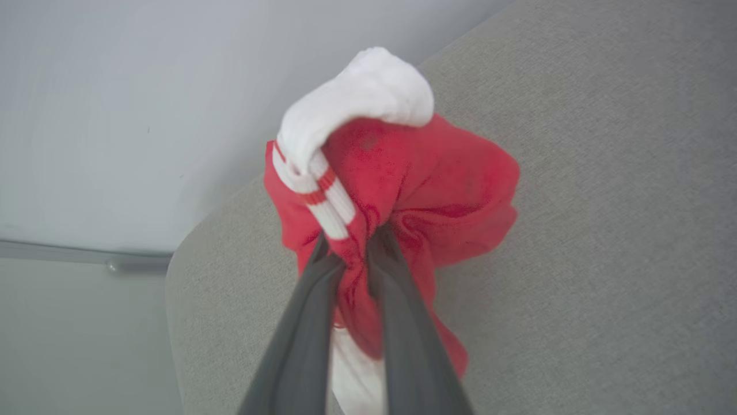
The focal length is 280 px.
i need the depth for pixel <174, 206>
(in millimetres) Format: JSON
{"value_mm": 575}
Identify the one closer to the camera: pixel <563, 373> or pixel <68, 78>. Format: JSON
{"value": "pixel <563, 373>"}
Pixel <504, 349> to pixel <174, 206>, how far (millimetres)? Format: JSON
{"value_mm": 631}
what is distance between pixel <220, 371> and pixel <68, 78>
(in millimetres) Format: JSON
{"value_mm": 386}
